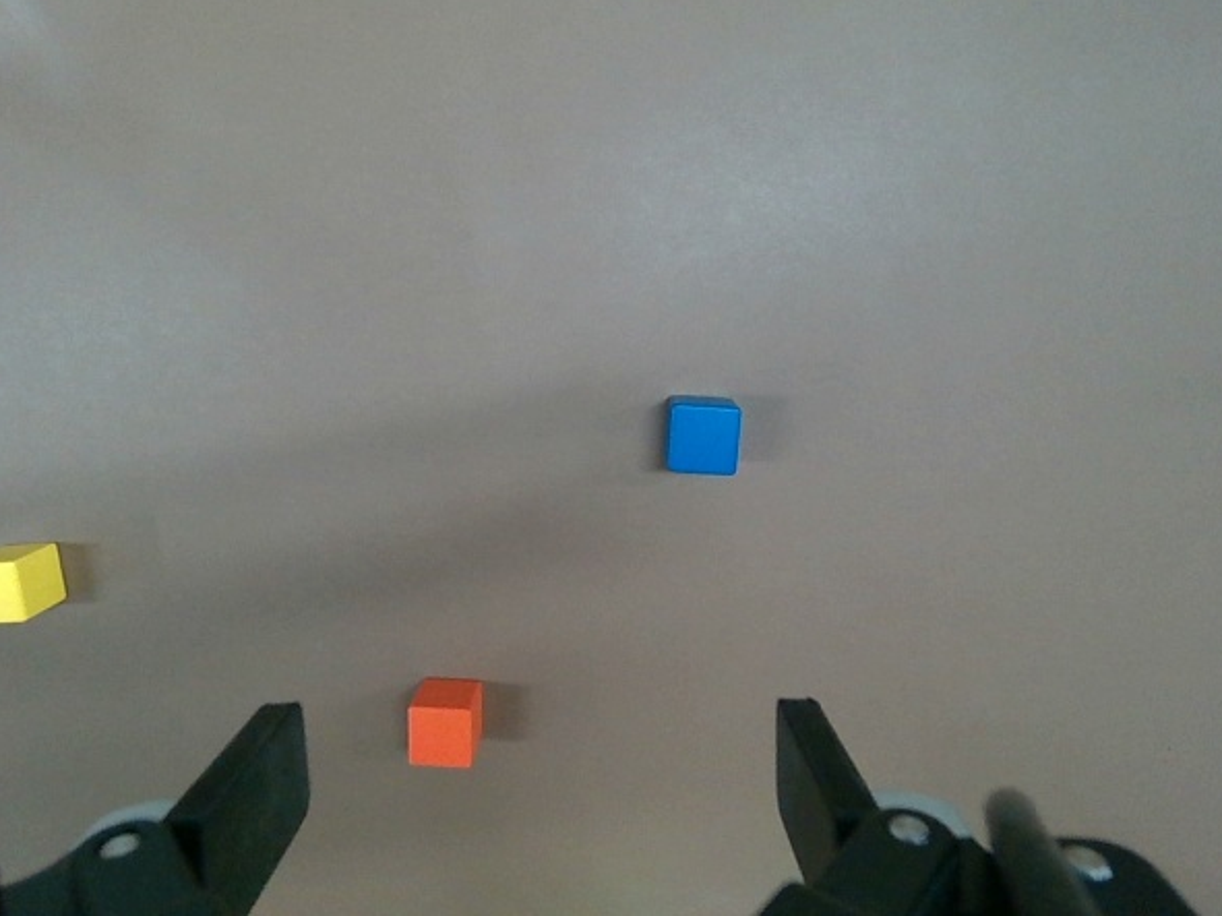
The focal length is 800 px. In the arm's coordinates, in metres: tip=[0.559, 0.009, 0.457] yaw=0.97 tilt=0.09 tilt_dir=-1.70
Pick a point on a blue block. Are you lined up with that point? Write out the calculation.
Blue block: at (701, 424)
Spot straight below the gripper: (622, 407)
Offset right in the picture ≈ 0.058 m
Offset up in the picture ≈ -0.006 m
Picture right, in the arm's axes = (cos(yaw), sin(yaw)) = (cos(0.97), sin(0.97)) = (0.565, 0.825)
Picture up, in the arm's axes = (-sin(yaw), cos(yaw)) = (-0.825, 0.565)
Move = offset right * picture right + offset up * picture up = 0.058 * (0.565, 0.825) + (-0.006) * (-0.825, 0.565) = (0.038, 0.044) m
New position = tip + move = (0.559, 0.009) + (0.038, 0.044) = (0.597, 0.053) m
Distance to move = sqrt(0.038^2 + 0.044^2) = 0.058 m
Lined up (within 0.02 m)? 0.058 >= 0.02, so no
